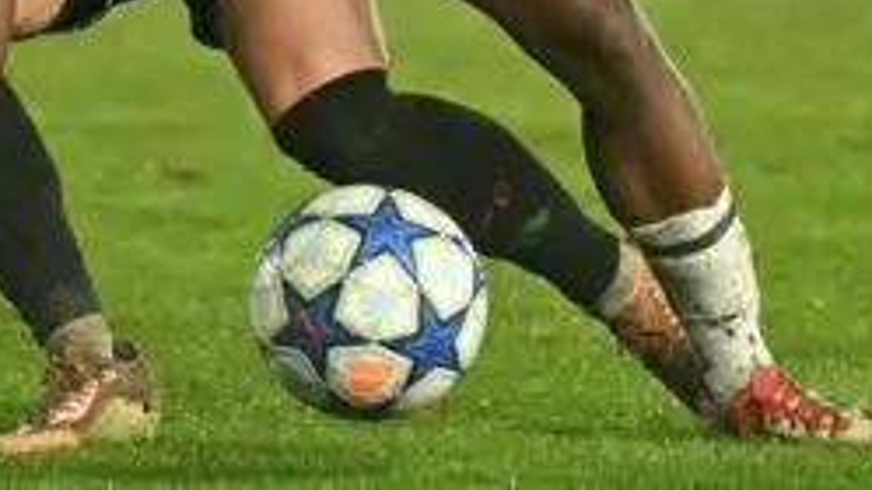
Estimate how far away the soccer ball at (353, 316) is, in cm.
1100.8
